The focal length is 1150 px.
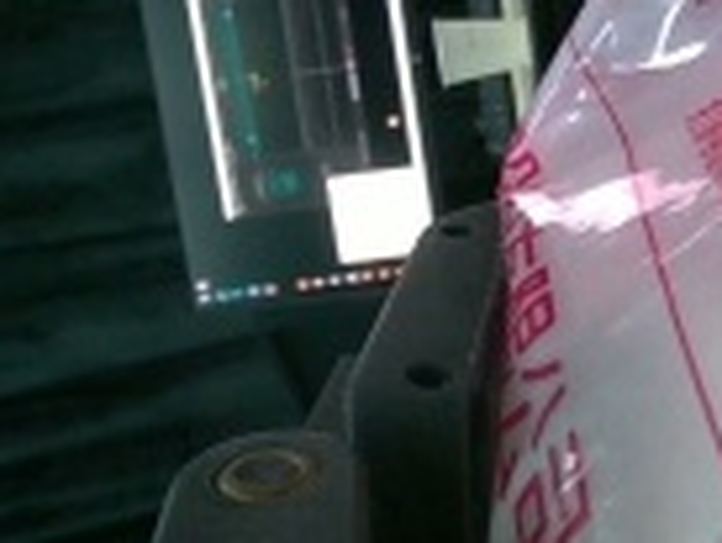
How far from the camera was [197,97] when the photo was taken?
6.466 ft

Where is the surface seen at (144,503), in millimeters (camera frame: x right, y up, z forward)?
(-412, -465, 2444)

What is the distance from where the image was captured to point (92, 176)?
94.38 inches

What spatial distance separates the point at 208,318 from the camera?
2.011 meters

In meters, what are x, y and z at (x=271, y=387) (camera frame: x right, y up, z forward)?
(-0.163, -0.230, 2.367)

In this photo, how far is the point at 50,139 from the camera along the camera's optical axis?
2402 millimetres

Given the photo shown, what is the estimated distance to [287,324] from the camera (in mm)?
2016

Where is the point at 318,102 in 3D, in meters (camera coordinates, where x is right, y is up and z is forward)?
(-0.058, 0.273, 1.933)

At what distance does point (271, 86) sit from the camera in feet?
6.382

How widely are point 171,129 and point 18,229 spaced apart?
580mm

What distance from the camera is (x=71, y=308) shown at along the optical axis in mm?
2433

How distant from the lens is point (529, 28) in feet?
4.457

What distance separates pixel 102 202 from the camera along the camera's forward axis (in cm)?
239.8

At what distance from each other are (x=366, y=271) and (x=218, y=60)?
411 millimetres
